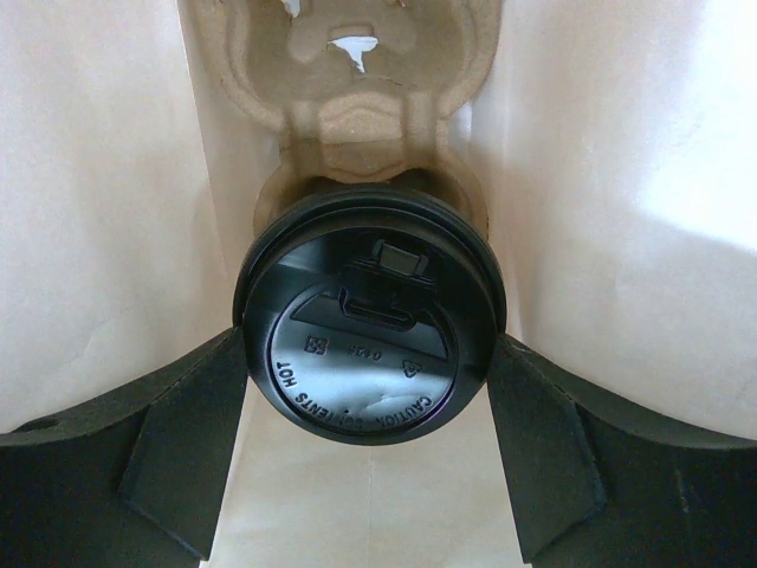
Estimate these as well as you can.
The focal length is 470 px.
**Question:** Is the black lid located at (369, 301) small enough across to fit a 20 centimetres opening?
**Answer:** yes

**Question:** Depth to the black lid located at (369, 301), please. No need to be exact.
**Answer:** Close to 5 inches.

